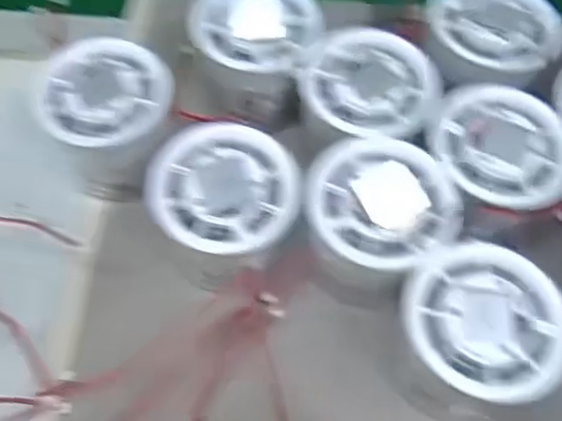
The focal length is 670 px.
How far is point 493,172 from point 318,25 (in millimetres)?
105

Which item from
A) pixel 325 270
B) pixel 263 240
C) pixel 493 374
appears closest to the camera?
pixel 493 374

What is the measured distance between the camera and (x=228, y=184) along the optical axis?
0.27 m

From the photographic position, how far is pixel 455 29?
31.6 centimetres

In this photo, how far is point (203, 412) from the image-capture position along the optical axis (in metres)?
0.28

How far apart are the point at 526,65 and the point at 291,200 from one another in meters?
0.13

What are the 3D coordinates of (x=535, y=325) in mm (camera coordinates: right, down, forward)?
(92, 41, 251)

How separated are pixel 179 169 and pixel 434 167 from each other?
105mm

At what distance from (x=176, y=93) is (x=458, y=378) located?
21.2 cm

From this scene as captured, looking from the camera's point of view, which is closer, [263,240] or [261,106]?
[263,240]

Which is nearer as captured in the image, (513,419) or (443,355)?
(443,355)

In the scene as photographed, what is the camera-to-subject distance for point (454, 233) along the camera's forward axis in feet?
0.88

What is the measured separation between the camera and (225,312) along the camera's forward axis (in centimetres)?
29.8

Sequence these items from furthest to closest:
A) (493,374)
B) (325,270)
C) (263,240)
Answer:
(325,270) → (263,240) → (493,374)

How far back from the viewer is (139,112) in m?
0.29

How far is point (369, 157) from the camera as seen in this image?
0.28m

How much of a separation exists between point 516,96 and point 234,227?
138mm

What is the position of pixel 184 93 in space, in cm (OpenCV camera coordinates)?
(-5.3, -6.4, 36.7)

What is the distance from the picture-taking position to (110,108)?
28.7cm

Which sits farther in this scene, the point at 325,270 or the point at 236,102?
the point at 236,102

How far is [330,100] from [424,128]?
0.138 ft

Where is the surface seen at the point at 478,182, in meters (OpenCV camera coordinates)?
(0.080, -0.012, 0.279)

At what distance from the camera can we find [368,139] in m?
0.28
